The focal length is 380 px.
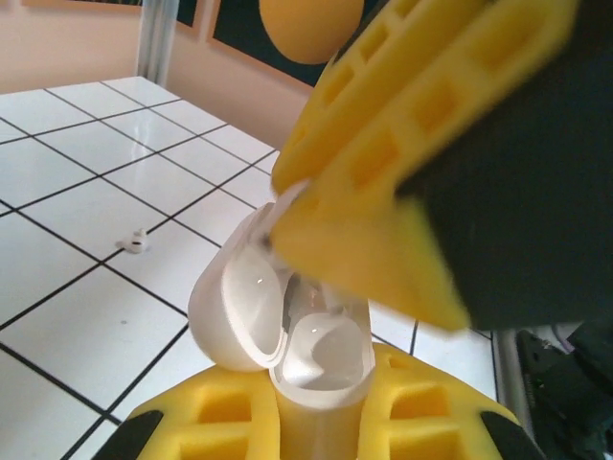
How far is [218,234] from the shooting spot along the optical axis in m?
0.433

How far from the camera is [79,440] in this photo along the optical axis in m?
0.232

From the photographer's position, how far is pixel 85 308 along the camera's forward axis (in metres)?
0.301

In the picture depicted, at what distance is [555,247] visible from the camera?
0.052 meters

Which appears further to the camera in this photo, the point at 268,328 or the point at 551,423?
the point at 551,423

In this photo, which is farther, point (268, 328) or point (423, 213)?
point (268, 328)

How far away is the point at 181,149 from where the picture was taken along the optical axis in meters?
0.547

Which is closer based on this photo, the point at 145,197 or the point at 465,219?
the point at 465,219

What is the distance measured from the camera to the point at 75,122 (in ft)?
1.638

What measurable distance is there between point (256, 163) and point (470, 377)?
1.363 ft

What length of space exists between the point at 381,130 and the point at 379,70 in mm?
18

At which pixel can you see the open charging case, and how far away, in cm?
(321, 369), 7.6 cm

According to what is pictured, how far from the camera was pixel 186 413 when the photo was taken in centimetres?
6.1

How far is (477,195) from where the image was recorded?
46 millimetres

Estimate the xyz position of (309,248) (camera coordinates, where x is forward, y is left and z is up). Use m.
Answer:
(0.071, -0.001, -0.003)

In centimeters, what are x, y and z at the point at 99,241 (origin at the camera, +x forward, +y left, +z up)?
(35.9, 19.6, -0.8)

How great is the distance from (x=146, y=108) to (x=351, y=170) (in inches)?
24.74

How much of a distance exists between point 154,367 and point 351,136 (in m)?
0.269
